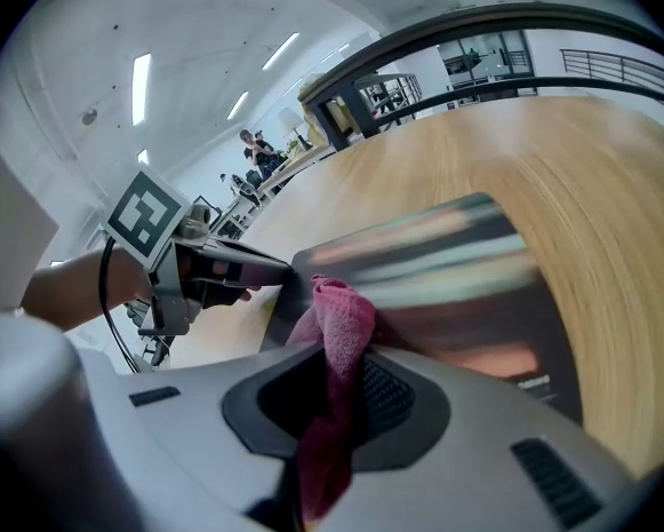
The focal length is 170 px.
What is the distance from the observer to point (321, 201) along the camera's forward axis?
12.57 inches

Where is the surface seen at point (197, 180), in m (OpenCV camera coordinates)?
(-3.635, -2.221, 3.629)

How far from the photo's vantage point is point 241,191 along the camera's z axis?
4133 millimetres

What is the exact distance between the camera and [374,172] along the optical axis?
0.275 metres

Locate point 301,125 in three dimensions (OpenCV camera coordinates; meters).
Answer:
(-0.245, -1.049, 1.050)

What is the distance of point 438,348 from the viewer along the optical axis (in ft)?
0.287

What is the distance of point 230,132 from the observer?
12.849 ft

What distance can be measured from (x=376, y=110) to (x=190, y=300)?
839mm

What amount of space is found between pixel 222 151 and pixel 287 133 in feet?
15.301

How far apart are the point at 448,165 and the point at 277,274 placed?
25.6cm

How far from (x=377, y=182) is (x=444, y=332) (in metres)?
0.231

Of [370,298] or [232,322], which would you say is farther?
[232,322]

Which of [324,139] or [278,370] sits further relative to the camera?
[324,139]

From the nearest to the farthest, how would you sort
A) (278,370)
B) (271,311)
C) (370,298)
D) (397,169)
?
(278,370) → (370,298) → (271,311) → (397,169)

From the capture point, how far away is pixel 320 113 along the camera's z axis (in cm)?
52.8

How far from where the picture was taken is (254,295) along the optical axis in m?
0.249

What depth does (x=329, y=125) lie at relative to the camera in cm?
56.1

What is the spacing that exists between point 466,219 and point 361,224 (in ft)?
0.377

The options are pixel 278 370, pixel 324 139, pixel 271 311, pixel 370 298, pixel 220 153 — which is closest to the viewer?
pixel 278 370

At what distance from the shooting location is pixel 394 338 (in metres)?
0.107

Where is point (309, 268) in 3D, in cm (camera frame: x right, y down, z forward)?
(-2.7, 0.3, 20.5)

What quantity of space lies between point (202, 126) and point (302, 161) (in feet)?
16.886

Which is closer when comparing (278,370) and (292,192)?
(278,370)
